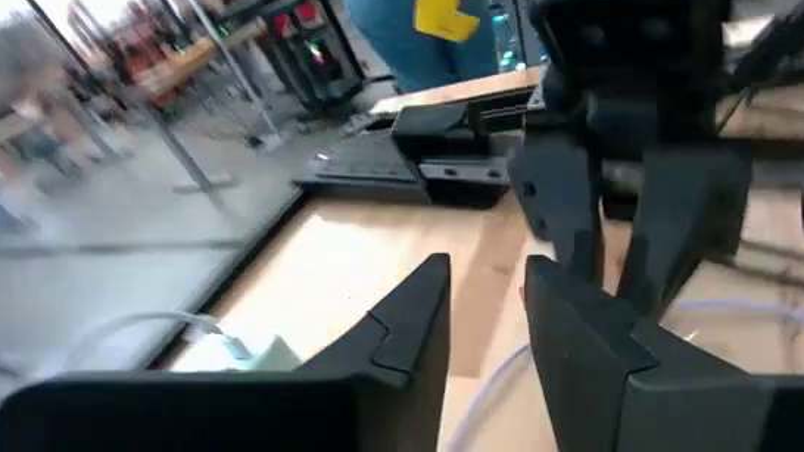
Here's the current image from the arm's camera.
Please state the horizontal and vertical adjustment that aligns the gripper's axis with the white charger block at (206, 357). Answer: 16.1 cm left, 14.2 cm down
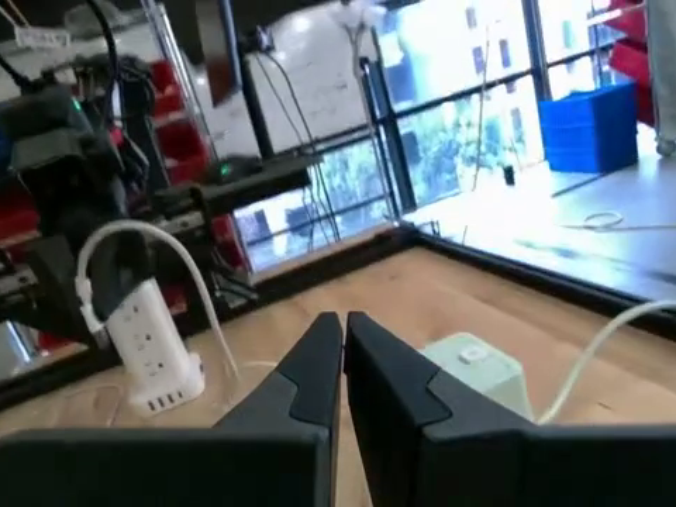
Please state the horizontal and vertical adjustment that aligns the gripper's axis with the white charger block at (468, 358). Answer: 9.6 cm right, 11.1 cm down
